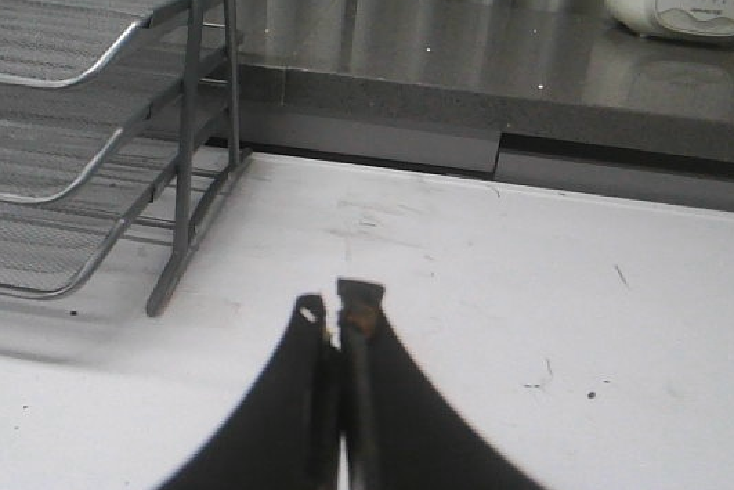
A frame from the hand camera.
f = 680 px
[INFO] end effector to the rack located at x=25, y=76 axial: 258 mm
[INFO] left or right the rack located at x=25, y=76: left
